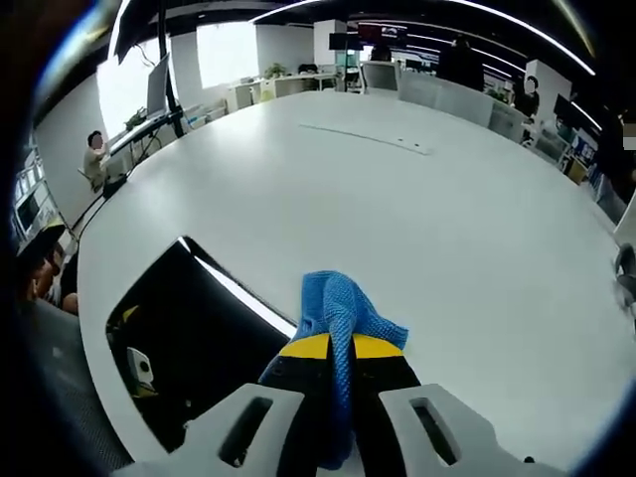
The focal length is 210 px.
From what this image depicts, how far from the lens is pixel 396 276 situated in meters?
0.16

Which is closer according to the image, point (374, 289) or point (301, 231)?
point (374, 289)

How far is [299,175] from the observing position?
0.885 ft

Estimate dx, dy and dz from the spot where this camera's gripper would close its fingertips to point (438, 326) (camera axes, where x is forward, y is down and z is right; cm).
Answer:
(0.3, 0.7, 6.8)

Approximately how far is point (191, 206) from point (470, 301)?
33.5 cm

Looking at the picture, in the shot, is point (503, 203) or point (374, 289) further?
point (503, 203)

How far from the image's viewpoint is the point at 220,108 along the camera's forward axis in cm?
357.5

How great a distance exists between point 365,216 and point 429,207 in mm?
81

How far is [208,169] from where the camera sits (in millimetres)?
310

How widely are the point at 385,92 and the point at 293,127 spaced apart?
1633mm

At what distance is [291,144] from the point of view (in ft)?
1.16

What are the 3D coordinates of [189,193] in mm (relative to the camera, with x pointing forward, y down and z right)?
(260, -73, -215)

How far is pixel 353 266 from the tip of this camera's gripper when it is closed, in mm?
55

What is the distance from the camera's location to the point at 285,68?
340.0 cm

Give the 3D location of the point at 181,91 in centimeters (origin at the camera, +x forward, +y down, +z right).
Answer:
(265.7, -309.9, -309.8)

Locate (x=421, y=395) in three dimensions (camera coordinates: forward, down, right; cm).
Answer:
(5.0, 5.0, 3.0)

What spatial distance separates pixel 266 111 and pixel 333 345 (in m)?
0.74

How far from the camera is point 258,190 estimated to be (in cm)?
25.0

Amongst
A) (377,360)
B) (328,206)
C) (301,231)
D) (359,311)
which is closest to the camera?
(377,360)

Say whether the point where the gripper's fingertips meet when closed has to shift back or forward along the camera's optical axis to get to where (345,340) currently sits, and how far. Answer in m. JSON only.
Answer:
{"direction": "back", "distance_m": 0.033}

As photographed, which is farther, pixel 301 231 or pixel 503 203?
pixel 503 203

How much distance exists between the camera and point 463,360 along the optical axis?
0.11 metres

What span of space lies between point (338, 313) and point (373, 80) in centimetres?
212.3

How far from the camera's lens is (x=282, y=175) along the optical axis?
10.71 inches

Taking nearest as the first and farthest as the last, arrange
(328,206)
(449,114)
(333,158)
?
(328,206)
(333,158)
(449,114)

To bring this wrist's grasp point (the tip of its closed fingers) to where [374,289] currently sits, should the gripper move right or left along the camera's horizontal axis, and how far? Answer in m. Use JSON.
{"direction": "right", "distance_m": 0.022}

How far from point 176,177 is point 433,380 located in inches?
18.43
